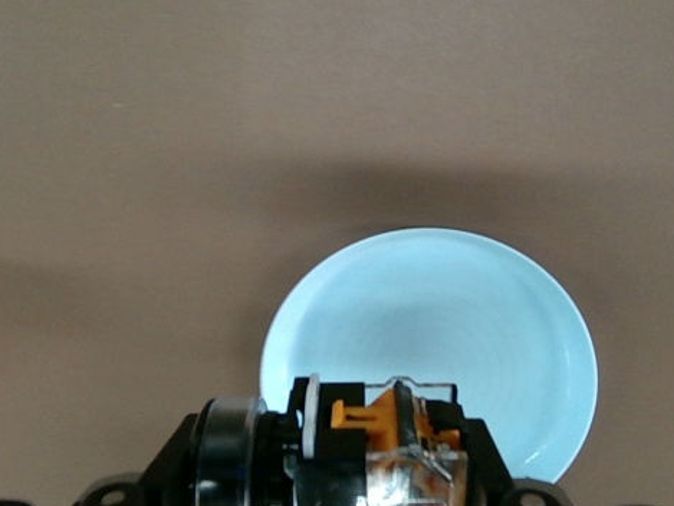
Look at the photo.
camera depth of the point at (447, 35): 274 mm
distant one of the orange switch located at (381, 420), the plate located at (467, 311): the plate
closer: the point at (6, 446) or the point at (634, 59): the point at (634, 59)
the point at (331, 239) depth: 308 mm
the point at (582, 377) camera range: 296 mm
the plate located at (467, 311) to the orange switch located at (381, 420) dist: 181 mm
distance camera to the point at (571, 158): 281 mm
